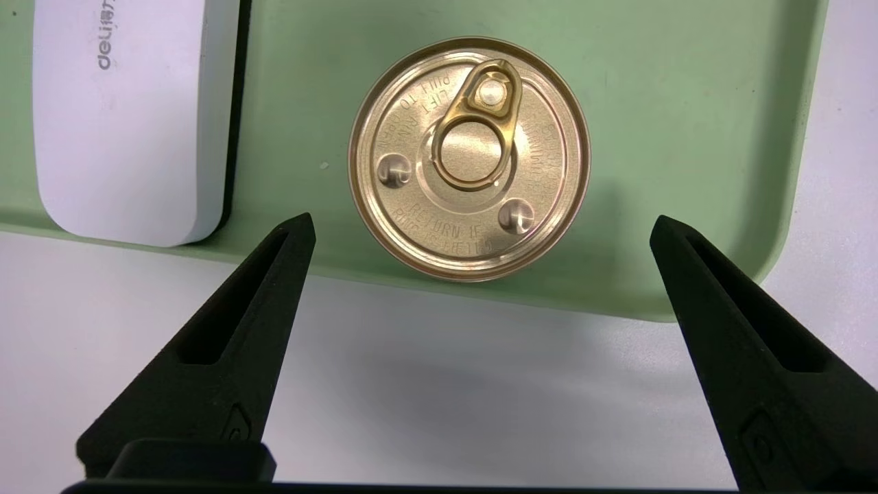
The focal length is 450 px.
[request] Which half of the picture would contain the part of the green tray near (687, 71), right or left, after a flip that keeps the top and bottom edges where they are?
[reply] left
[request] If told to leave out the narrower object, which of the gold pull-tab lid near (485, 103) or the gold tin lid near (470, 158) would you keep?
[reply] the gold tin lid
